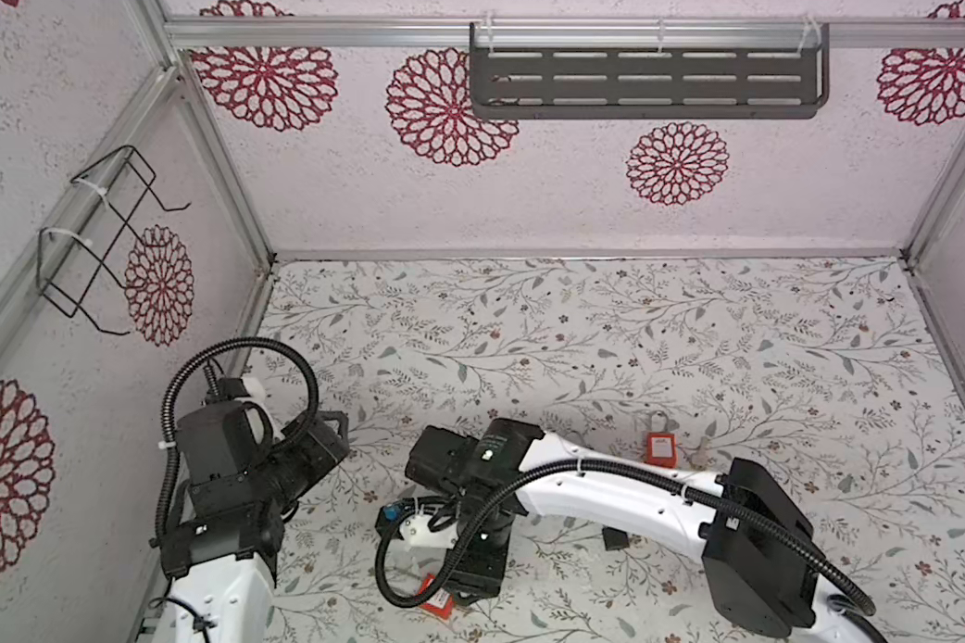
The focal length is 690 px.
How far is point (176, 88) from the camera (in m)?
0.958
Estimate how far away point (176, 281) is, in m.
1.014
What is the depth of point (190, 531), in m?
0.564
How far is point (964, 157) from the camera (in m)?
1.100
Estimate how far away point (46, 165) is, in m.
0.752
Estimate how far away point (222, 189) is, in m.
1.124
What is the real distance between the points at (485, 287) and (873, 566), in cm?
71.7
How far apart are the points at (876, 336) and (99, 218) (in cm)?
111.0
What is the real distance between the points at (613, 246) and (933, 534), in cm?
67.6
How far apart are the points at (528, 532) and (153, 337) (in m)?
0.584
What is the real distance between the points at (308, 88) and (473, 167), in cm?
27.3
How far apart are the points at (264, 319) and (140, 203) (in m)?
0.337
